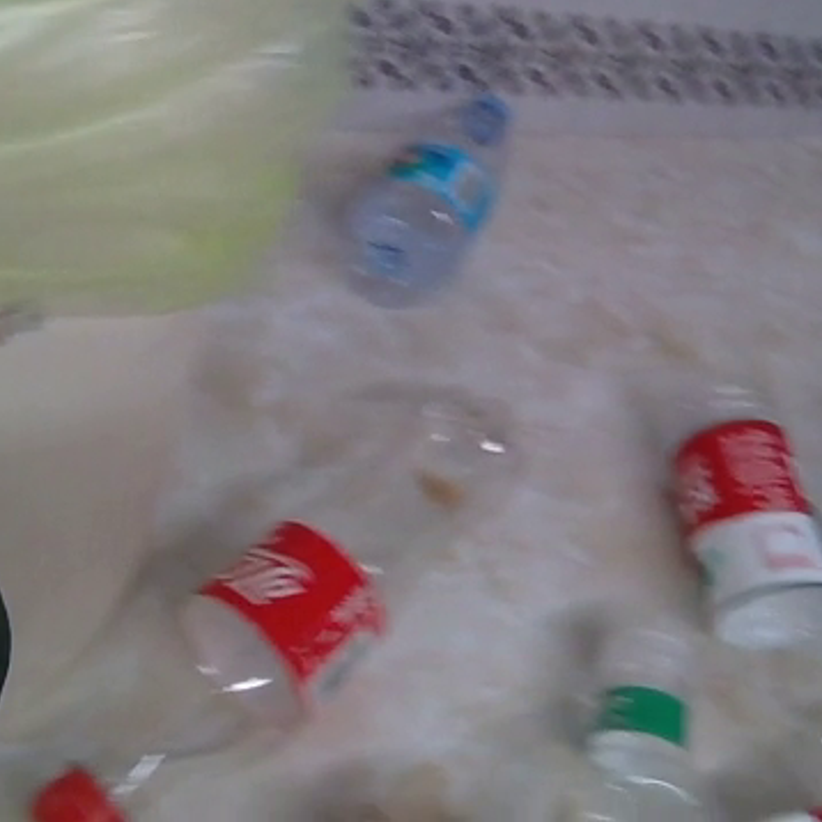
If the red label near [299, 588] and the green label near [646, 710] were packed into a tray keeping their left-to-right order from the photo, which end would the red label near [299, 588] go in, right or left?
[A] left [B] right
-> [A]
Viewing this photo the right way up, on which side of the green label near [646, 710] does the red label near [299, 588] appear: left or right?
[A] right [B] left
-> [B]
